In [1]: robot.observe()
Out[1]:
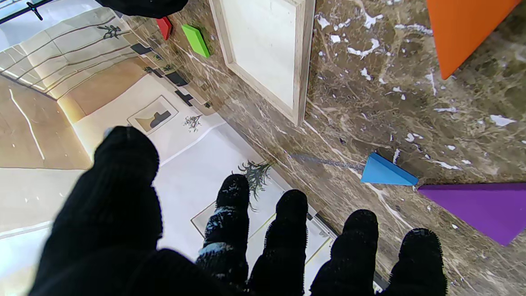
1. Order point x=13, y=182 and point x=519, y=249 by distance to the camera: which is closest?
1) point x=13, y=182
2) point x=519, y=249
2) point x=519, y=249
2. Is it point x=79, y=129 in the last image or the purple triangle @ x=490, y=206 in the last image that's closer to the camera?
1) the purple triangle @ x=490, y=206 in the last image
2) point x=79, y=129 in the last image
1) the purple triangle @ x=490, y=206 in the last image
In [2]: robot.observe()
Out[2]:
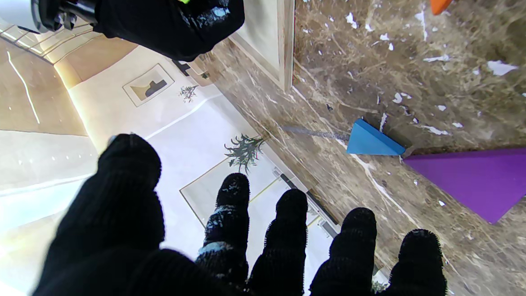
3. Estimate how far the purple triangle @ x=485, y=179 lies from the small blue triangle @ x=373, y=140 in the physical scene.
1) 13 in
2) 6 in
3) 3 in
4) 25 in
3) 3 in
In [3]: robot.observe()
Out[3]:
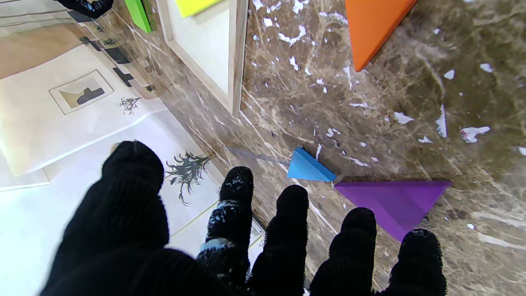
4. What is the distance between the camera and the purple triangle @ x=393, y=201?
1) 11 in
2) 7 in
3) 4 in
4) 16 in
2) 7 in
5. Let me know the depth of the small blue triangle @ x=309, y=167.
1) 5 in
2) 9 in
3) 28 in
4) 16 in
2) 9 in
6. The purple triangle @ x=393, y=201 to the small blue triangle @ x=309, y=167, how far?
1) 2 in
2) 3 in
2) 3 in
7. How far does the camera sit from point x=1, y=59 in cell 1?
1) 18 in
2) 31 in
2) 31 in
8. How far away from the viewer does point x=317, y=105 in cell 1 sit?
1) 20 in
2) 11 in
2) 11 in
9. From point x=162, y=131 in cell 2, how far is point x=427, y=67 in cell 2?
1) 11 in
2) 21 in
2) 21 in
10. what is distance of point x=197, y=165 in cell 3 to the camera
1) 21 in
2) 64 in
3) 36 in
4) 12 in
1) 21 in
